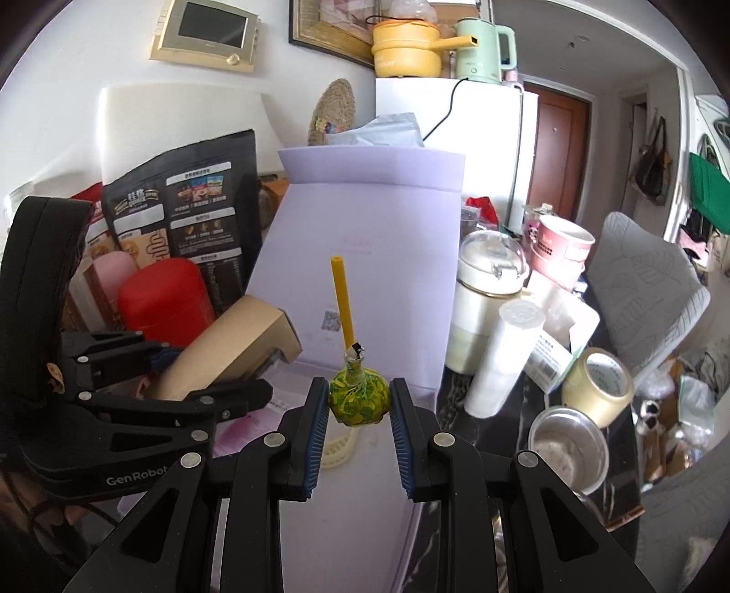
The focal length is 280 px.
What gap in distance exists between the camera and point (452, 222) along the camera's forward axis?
281 millimetres

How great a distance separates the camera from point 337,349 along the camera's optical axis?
263 millimetres

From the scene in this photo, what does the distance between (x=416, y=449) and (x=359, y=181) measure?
1.041 feet

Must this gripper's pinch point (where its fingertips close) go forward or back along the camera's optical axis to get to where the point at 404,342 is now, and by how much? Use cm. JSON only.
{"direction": "forward", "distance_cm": 12.4}

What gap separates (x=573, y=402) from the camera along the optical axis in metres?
0.259

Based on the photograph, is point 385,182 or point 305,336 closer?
point 305,336

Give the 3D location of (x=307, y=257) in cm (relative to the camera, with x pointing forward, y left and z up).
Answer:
(29.9, 5.6, 5.8)

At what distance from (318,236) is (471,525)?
0.300 meters

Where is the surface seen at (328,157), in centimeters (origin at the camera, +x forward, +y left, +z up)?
(29.7, 3.6, 18.3)

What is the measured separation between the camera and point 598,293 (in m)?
0.489

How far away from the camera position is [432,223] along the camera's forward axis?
284 millimetres

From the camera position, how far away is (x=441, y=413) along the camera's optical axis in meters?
0.283

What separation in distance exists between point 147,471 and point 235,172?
0.295 meters

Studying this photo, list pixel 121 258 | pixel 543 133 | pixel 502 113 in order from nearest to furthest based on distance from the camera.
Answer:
pixel 121 258 < pixel 502 113 < pixel 543 133

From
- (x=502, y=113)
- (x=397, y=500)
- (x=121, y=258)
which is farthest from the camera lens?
(x=502, y=113)

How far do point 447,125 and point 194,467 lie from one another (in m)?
0.895

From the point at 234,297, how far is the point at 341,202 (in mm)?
174

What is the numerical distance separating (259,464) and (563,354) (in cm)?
32.5

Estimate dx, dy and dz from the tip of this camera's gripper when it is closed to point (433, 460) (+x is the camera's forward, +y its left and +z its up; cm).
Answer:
(-5.8, -2.1, -0.6)

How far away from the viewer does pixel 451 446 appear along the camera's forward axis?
7.2 cm

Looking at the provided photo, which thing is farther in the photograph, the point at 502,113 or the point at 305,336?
the point at 502,113

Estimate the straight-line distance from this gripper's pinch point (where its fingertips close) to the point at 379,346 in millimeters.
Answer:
129

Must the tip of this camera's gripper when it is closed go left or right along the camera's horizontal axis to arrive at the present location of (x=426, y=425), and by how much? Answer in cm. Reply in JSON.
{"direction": "right", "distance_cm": 2.2}

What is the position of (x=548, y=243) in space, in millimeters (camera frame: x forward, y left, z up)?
(289, -238, 86)

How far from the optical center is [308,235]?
0.308 m

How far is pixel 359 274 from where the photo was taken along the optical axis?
0.921ft

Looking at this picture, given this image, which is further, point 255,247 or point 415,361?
point 255,247
